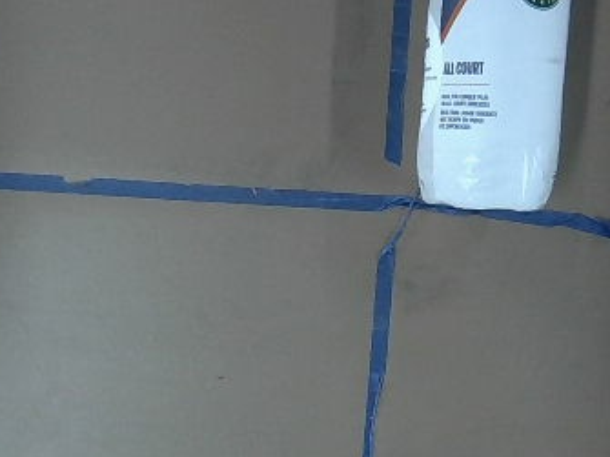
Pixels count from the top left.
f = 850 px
distance camera the surface at (374, 401)
1. 1876mm
2. 970mm
3. 502mm
=> 3.
What depth does the camera see the surface at (164, 115) at?
1. 241mm
2. 492mm
=> 2.
Please estimate how far the surface at (77, 283) lies from the surface at (578, 237).
1. 176mm
2. 296mm
3. 105mm
=> 2.
The surface at (609, 306) and the surface at (374, 401): distance?
1. 151mm
2. 298mm
=> 1.
